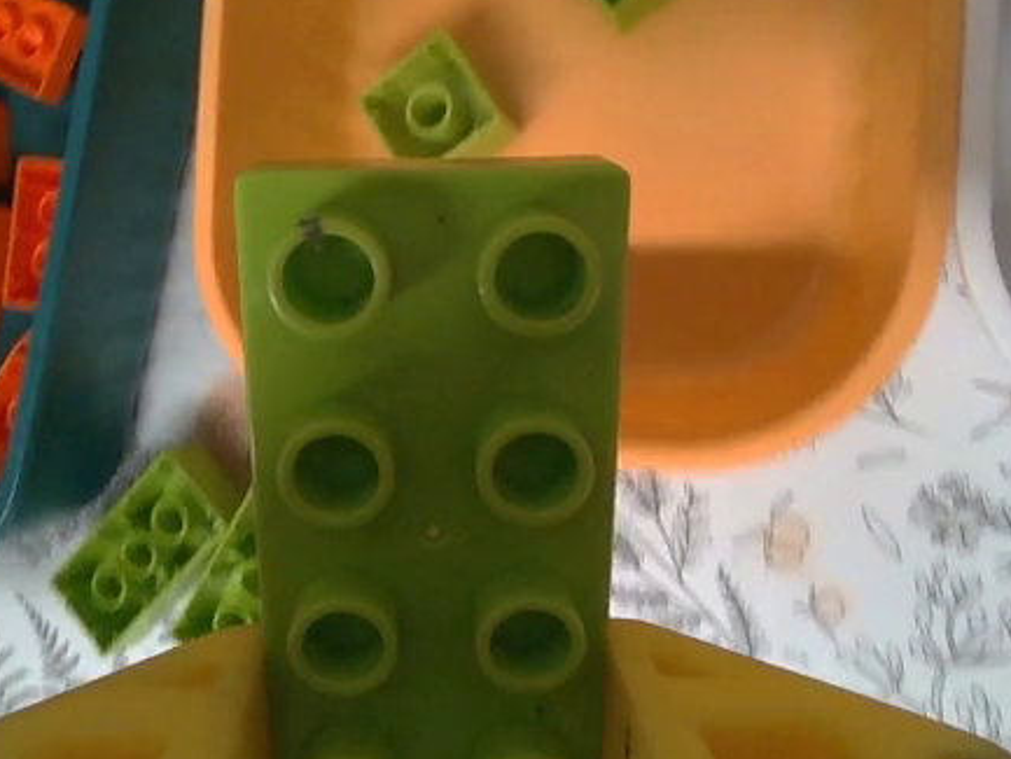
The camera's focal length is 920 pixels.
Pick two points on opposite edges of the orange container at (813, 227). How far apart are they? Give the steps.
Physical size ~ 16.3 cm
Edge pixels: (203, 84), (958, 122)
Apparent size = sqrt((958 - 203)**2 + (122 - 84)**2) = 756 px
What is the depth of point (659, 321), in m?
0.244
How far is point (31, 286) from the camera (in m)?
0.297
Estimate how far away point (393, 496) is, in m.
0.079
